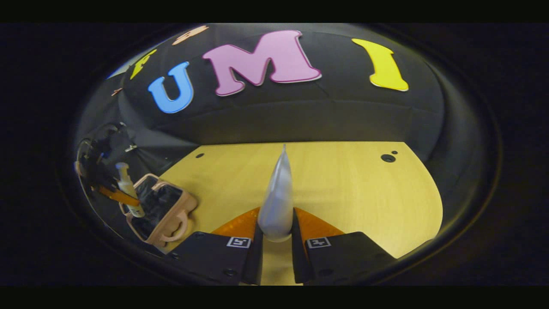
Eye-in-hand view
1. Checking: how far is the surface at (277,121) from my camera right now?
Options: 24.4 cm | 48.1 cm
48.1 cm
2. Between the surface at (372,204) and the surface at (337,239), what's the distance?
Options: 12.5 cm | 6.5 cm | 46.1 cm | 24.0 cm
24.0 cm
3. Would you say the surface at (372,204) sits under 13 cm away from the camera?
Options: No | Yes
No
